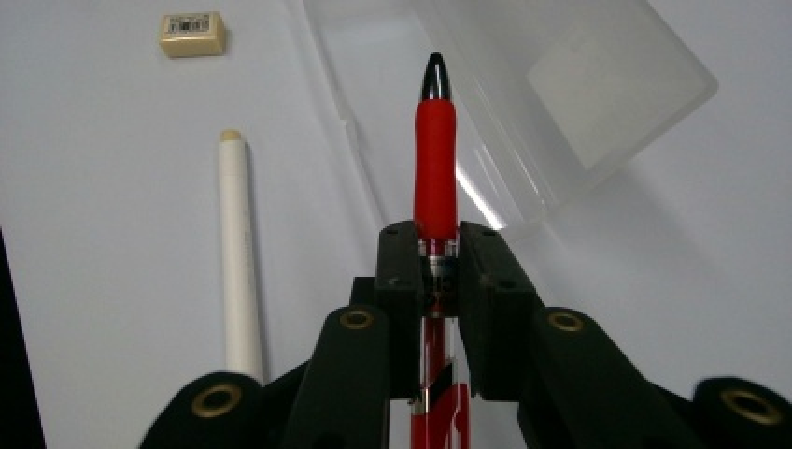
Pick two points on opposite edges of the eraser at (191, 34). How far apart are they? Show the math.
True span ~ 3.5 cm
Endpoints: (159, 36), (224, 32)
Span in the image = sqrt((224 - 159)**2 + (36 - 32)**2) = 65 px
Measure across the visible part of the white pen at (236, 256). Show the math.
True span ~ 1.2 cm
Endpoints: (223, 257), (253, 255)
Span in the image = sqrt((253 - 223)**2 + (257 - 255)**2) = 30 px
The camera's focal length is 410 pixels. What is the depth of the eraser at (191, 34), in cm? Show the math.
Distance = focal length * true span / span in the image = 410 * 3.5 / 65 = 22.1 cm
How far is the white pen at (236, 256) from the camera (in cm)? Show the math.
Distance = focal length * true span / span in the image = 410 * 1.2 / 30 = 16.4 cm
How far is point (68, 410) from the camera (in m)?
0.154
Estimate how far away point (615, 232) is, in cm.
19.2
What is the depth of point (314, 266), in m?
0.182
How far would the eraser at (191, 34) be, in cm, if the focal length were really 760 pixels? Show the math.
Distance = focal length * true span / span in the image = 760 * 3.5 / 65 = 40.9 cm
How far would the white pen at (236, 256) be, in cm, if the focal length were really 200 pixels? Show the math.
Distance = focal length * true span / span in the image = 200 * 1.2 / 30 = 8.0 cm
